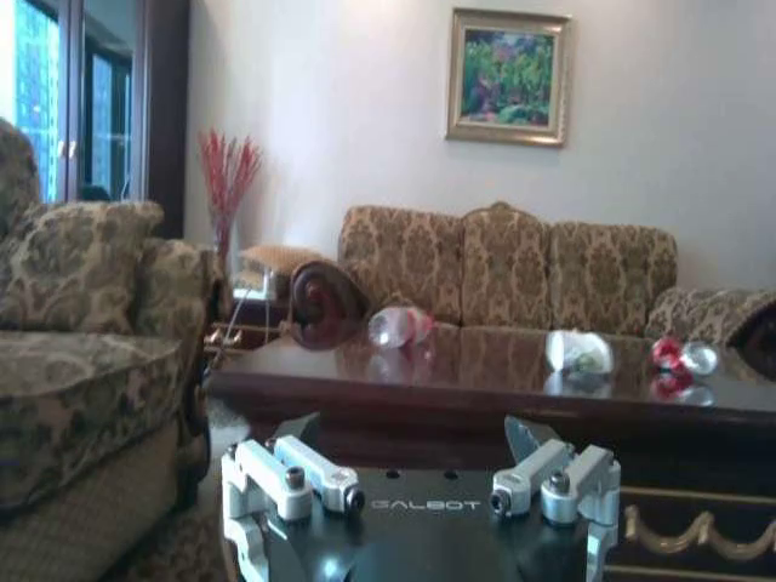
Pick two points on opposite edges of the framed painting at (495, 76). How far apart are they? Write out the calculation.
Real size ≈ 82.1 cm
Opposite edges: (449, 73), (570, 81)
Apparent size = sqrt((570 - 449)^2 + (81 - 73)^2) = 121 px
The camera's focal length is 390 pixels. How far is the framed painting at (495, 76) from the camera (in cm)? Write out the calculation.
Depth = focal length * real size / apparent size = 390 * 82.1 / 121 = 264.6 cm
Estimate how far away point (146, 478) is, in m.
1.071
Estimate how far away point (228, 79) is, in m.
2.733
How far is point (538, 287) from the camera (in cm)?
236.9
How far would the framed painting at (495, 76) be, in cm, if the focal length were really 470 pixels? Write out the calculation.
Depth = focal length * real size / apparent size = 470 * 82.1 / 121 = 318.9 cm
